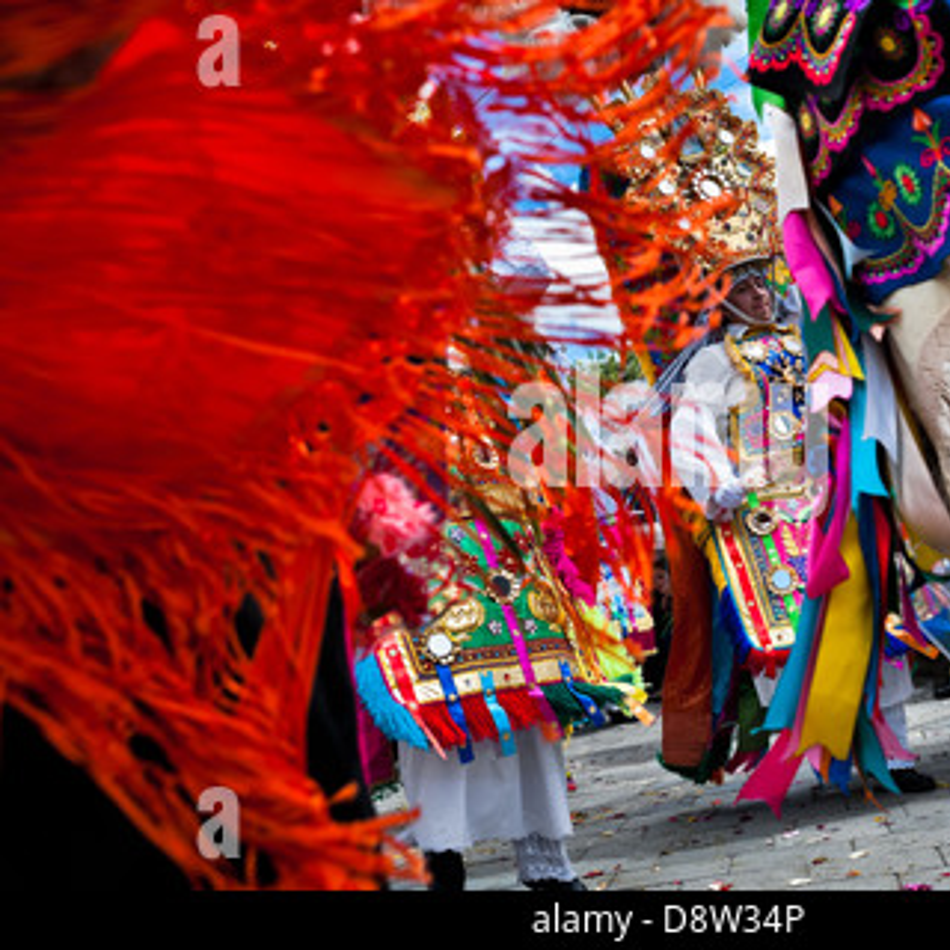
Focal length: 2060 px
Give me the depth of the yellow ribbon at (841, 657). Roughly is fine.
346 centimeters
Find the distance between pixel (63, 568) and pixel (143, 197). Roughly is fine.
46 centimeters
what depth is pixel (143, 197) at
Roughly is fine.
249 centimeters
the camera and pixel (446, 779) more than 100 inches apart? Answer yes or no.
Yes
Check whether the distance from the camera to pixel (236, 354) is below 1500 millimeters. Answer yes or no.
No
